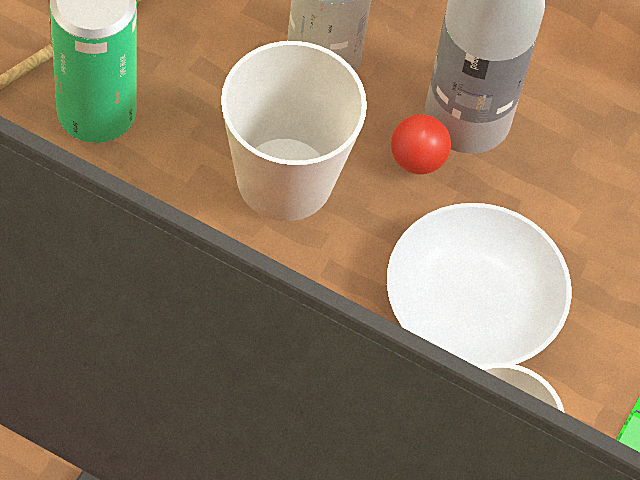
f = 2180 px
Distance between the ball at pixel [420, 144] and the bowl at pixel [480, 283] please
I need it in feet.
0.3 feet or so.
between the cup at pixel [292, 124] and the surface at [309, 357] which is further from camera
The farther one is the cup at pixel [292, 124].
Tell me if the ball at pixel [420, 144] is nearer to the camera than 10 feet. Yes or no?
yes
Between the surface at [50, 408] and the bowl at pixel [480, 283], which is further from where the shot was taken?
The bowl at pixel [480, 283], I'd say.
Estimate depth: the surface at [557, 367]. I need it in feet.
Roughly 4.6 feet.
